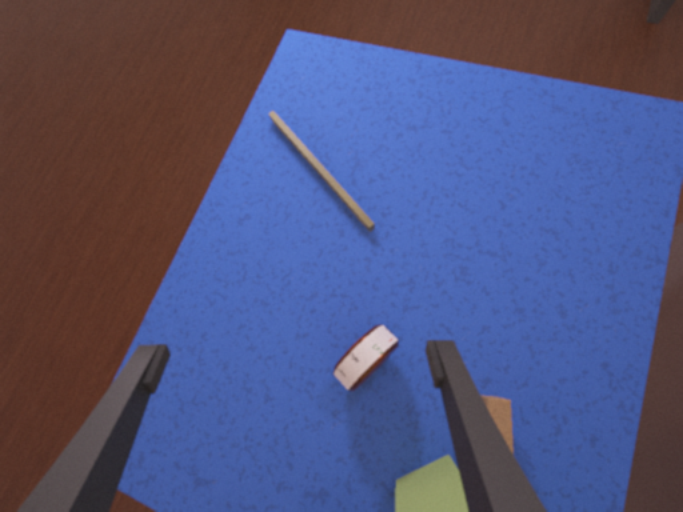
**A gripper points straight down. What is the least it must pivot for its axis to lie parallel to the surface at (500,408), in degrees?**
90

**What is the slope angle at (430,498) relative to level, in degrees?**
90

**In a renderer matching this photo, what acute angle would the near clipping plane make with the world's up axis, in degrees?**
71

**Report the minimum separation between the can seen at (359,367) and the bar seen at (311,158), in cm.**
14

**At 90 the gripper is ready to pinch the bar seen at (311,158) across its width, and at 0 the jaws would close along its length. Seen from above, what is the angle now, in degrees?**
53

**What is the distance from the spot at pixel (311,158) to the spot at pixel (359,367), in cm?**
33

